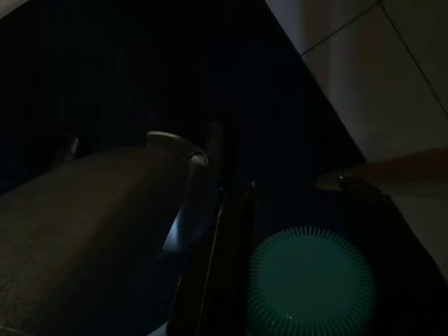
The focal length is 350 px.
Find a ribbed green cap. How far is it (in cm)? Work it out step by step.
Pixel: (312, 291)
Opposite edges: (249, 284), (374, 284)
Size in the image = 374 - 249 = 125 px
Actual size ≈ 2.6 cm
Depth = focal length · actual size / size in the image = 350 · 2.6 / 125 = 7.3 cm
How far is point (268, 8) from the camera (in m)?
0.633
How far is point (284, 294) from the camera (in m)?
0.070
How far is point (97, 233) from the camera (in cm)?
12.7
